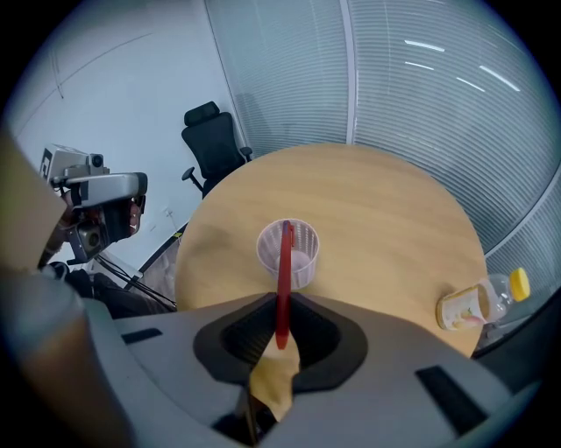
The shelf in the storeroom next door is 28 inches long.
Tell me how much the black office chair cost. I can't tell its price from the photo.
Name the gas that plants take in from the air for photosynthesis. Carbon dioxide
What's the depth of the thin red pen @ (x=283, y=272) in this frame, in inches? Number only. 4.8
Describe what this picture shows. A gripper holds a thin red object near a white mesh cup on a round wooden table, with a bottle lying on its side, a black office chair and window blinds around it.
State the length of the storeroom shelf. 28 inches
